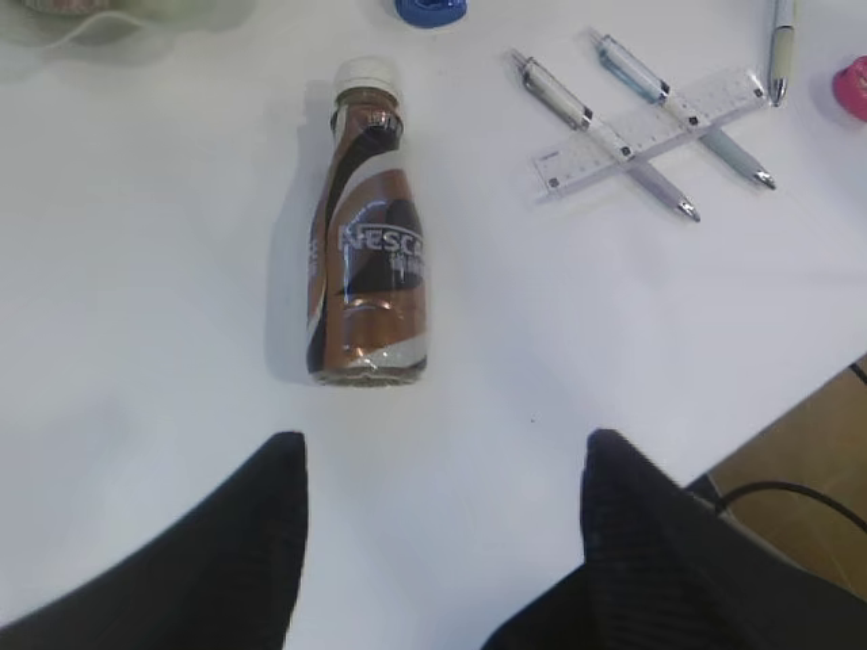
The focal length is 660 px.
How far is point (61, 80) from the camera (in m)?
0.35
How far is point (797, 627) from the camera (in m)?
0.06
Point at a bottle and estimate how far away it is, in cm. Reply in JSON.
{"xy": [369, 308], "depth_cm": 29.9}
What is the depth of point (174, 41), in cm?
36.7
